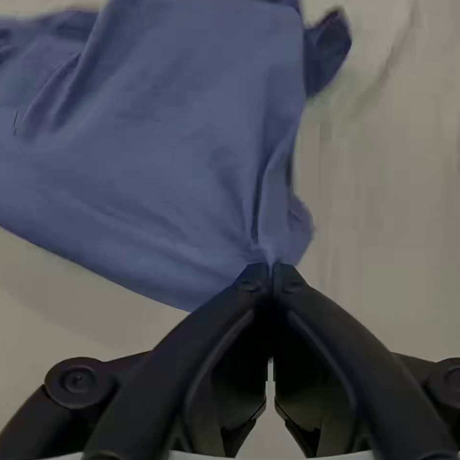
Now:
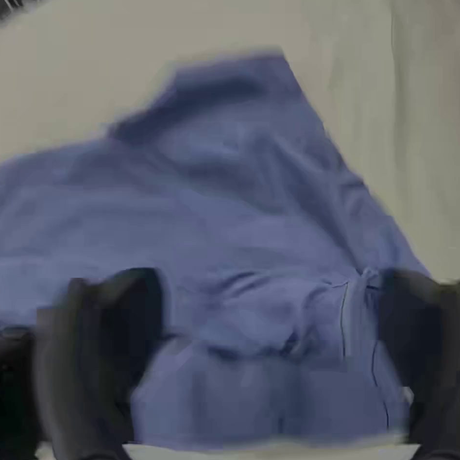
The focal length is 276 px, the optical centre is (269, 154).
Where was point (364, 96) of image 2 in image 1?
[351, 64]
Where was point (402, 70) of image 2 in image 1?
[396, 57]
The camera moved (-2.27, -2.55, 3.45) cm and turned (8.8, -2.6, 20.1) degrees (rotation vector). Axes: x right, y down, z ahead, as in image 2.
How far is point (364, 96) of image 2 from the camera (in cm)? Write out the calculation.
Match in image 1: (351, 64)
Lens distortion: too large to triangulate
Depth ≈ 26.3 cm
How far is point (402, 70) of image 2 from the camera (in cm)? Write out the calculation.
Match in image 1: (396, 57)
Lens distortion: too large to triangulate
Depth ≈ 27.8 cm
